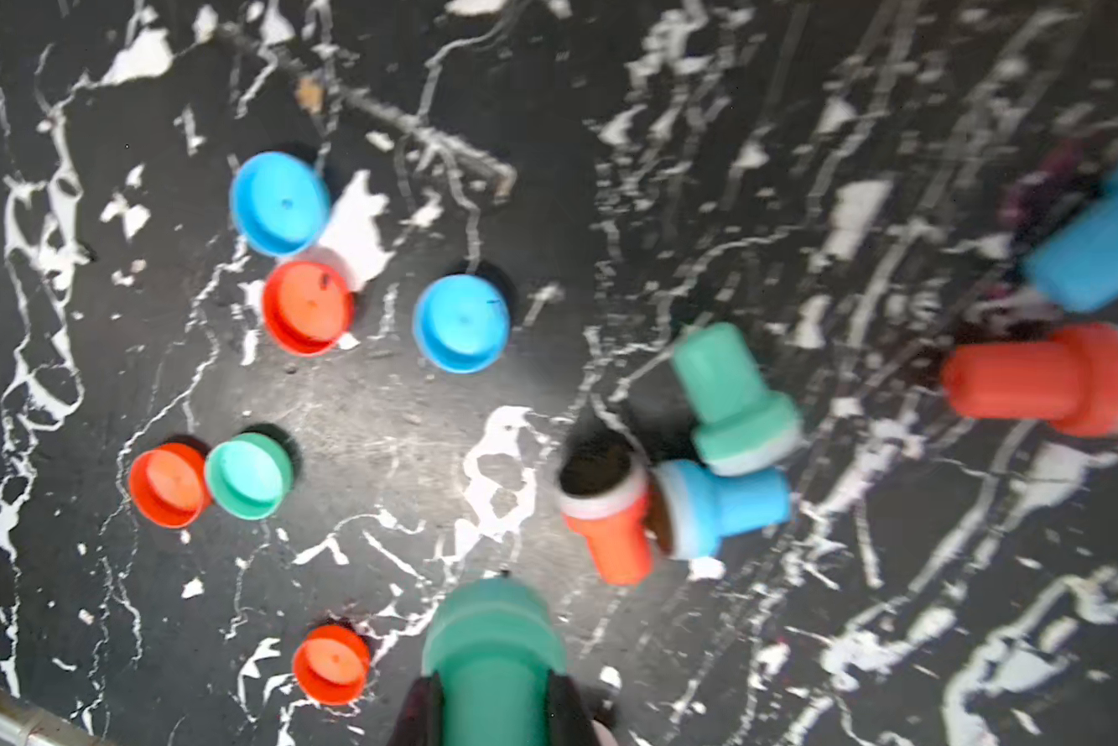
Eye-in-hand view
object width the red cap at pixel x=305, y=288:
28mm
